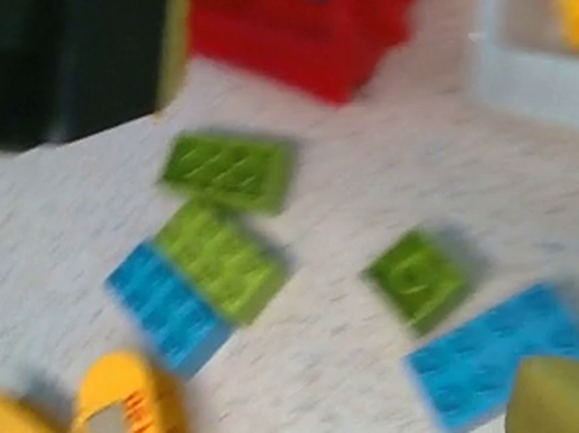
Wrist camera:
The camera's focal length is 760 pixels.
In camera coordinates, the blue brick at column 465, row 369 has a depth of eleven inches.
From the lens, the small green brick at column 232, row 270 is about fourteen inches away.
